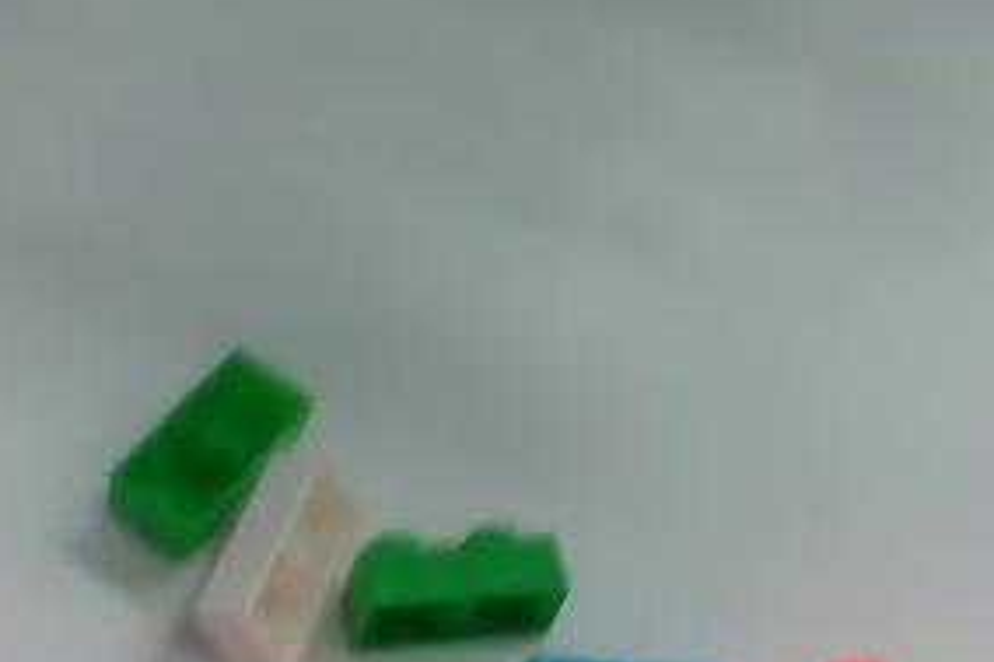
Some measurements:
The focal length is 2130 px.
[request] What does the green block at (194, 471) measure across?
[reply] 2 centimeters.
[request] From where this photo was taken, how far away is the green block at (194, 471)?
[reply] 33 centimeters.
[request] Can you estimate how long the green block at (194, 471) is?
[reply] 3 centimeters.
